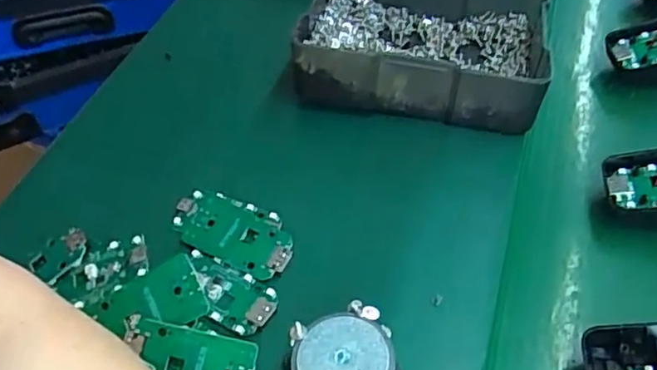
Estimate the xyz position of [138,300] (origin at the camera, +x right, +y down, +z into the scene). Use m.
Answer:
(-0.094, 0.057, 0.297)

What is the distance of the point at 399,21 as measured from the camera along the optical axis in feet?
1.47

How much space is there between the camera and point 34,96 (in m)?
0.68

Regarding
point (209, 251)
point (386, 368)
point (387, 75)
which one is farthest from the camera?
point (387, 75)

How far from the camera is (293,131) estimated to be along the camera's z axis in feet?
1.38

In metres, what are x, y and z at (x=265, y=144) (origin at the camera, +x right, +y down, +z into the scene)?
(-0.045, -0.029, 0.432)

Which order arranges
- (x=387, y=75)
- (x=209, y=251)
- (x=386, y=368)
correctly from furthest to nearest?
(x=387, y=75) → (x=209, y=251) → (x=386, y=368)

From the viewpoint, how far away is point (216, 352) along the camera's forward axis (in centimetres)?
28.1

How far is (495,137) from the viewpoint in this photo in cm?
38.0

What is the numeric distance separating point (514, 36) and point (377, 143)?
0.13 meters

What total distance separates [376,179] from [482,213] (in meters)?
0.07

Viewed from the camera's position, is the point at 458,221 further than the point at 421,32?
No

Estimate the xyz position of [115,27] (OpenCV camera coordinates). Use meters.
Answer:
(-0.252, -0.186, 0.719)

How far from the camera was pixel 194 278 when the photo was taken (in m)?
0.29

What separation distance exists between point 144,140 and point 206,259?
15.4cm

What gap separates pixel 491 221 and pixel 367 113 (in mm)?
111

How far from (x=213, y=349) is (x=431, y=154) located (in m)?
0.19

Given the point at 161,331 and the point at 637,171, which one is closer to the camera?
the point at 161,331

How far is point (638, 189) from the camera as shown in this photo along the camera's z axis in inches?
13.13

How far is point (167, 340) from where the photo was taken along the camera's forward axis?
0.28 m

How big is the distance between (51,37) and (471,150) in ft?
1.76

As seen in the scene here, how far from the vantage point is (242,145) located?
43.9 cm

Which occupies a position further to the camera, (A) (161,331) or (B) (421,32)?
(B) (421,32)
